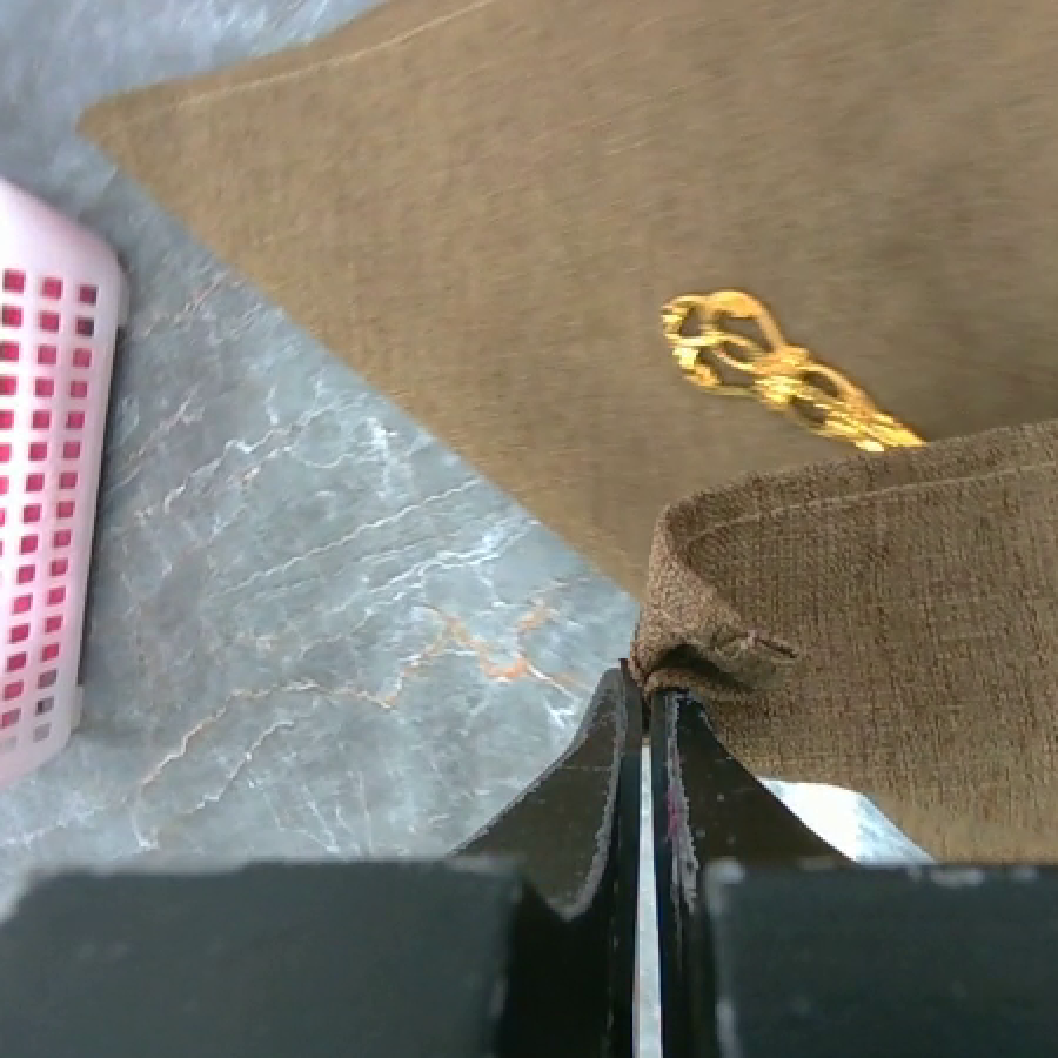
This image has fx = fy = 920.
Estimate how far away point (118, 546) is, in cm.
33.5
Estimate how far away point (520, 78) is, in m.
0.252
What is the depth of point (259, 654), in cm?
30.9
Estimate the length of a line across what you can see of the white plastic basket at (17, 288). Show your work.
Real span ≈ 19.5 cm
Edges: (19, 191), (19, 774)
Span in the image = 774 − 191 = 583 px
